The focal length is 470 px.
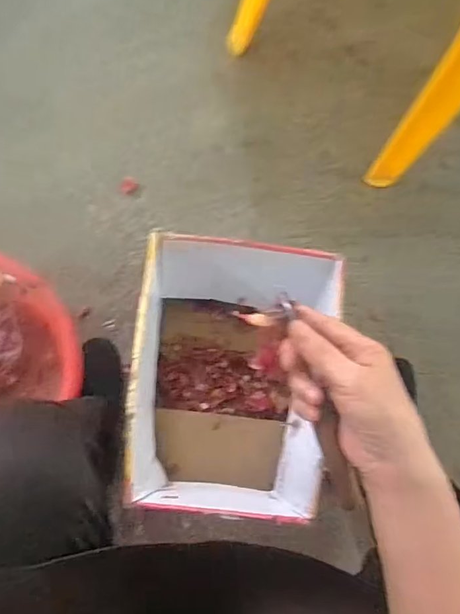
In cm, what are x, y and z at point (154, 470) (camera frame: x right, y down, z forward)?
(-12.0, 25.9, 69.4)

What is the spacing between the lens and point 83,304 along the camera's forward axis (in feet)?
2.620

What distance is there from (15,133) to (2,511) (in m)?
0.690

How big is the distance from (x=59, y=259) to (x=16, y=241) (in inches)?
3.12

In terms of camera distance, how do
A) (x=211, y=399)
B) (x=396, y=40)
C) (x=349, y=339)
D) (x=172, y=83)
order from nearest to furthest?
(x=349, y=339) → (x=211, y=399) → (x=172, y=83) → (x=396, y=40)

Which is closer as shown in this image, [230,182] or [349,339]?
[349,339]

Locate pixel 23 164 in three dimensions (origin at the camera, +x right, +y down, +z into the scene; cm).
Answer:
(-36.0, -23.6, 82.9)

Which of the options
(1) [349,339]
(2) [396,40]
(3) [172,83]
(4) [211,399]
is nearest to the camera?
(1) [349,339]

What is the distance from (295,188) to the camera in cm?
89.2

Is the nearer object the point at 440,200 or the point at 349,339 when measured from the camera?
the point at 349,339

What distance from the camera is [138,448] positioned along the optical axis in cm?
68.1

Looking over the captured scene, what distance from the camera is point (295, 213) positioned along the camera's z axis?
2.899ft

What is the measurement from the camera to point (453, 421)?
2.821 feet

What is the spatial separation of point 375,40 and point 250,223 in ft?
1.426

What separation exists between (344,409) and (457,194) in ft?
2.292

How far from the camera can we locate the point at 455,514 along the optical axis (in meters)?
0.313

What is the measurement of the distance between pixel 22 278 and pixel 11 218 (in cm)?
23.9

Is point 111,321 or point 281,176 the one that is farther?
point 281,176

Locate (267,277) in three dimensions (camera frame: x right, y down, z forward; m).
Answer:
(0.054, -0.037, 0.738)

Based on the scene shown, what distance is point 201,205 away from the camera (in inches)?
33.78

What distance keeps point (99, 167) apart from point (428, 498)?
0.753 m

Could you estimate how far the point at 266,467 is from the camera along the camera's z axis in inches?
31.01

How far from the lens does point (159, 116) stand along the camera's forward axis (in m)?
0.861
